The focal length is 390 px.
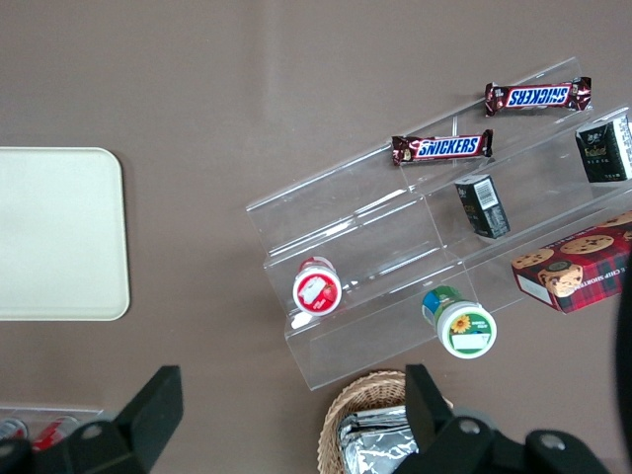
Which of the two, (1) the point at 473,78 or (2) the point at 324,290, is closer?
(2) the point at 324,290

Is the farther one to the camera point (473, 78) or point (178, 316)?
point (178, 316)

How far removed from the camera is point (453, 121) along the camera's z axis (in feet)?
1.816

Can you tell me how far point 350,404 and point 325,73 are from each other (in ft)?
1.587

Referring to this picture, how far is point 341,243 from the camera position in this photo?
22.45 inches

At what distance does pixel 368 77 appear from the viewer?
546mm

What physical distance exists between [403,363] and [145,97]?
551mm

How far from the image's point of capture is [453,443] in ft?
0.307

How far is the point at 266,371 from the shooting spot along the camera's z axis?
1.979ft

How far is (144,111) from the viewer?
552mm

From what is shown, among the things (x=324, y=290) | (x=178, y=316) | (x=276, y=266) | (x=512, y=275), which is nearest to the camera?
(x=324, y=290)

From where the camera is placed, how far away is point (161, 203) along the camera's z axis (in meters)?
0.569

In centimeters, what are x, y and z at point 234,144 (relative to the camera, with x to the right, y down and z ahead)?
(-12.5, -12.7, 55.7)

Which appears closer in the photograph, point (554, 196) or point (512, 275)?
point (512, 275)

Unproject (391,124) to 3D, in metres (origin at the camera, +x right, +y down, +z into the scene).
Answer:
(0.098, -0.155, 0.554)

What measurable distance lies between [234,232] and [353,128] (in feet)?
0.745

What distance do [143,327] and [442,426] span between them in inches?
22.92

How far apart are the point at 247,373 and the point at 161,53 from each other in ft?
1.570

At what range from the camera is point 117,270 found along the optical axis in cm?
58.0

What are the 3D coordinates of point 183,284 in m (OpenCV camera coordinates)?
(-0.207, 0.076, 0.586)

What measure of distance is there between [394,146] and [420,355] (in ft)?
1.059

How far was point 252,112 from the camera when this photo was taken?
55.2 centimetres

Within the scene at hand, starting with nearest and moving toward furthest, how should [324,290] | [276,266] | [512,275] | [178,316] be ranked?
[324,290] → [512,275] → [276,266] → [178,316]
